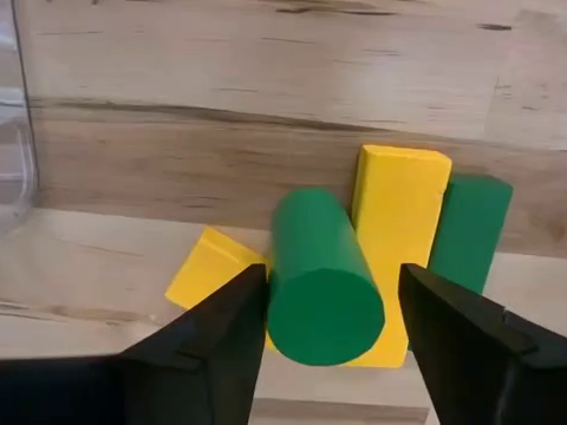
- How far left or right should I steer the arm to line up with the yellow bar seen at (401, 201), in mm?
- Maybe 22 millimeters to the right.
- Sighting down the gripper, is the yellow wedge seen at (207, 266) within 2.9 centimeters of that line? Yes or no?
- No.
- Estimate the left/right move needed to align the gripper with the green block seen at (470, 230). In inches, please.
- Around 1.9 inches to the right.
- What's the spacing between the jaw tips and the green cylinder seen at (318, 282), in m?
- I estimate 0.021 meters.
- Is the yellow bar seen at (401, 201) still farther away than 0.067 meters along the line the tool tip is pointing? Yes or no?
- No.
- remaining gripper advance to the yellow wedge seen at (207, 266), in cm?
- 2.9 centimeters in the pointing direction.
